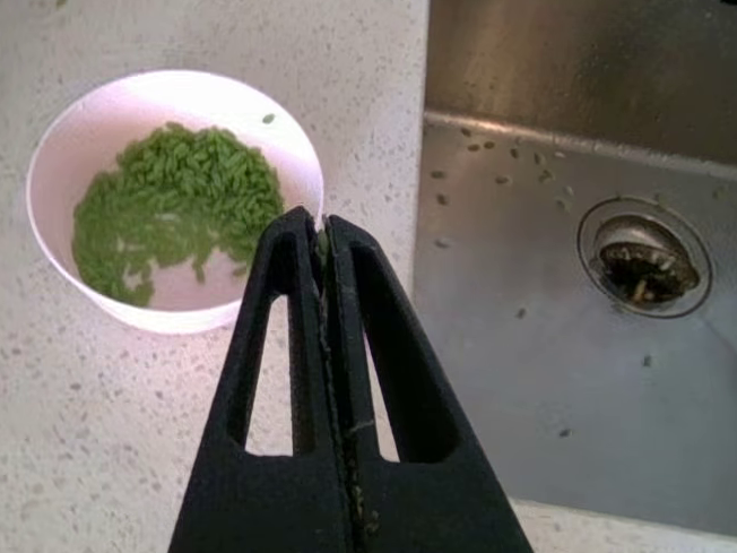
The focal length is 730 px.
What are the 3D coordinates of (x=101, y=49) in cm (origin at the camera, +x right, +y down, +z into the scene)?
(-14.3, -12.2, 37.0)

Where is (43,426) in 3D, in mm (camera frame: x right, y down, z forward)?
(-132, 61, 278)

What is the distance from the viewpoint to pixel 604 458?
572 mm

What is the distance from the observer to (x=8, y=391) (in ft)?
0.921

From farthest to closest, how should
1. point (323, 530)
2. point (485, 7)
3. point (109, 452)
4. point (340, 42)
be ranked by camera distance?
point (485, 7)
point (340, 42)
point (109, 452)
point (323, 530)

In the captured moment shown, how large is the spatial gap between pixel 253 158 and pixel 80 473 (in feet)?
0.506

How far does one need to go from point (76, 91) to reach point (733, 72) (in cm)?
51.1

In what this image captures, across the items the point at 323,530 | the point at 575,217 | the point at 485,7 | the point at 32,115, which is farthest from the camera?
the point at 575,217

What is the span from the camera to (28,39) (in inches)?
14.30

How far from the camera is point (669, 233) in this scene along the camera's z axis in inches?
26.81

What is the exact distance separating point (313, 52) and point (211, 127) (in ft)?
0.343

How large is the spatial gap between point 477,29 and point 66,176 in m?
0.385

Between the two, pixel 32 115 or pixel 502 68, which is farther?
pixel 502 68

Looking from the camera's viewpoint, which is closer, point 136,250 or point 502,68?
point 136,250

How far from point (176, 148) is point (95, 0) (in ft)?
0.426

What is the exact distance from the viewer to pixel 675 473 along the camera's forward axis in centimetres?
57.9

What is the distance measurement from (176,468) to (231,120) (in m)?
0.153

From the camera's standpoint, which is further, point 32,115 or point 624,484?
point 624,484

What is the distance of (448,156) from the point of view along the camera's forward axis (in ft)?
2.171

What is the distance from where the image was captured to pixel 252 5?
408 mm

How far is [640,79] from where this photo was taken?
2.055 feet

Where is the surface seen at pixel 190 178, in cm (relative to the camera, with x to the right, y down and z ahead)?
(-8.2, -4.5, 32.3)

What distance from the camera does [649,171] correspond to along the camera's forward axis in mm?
705
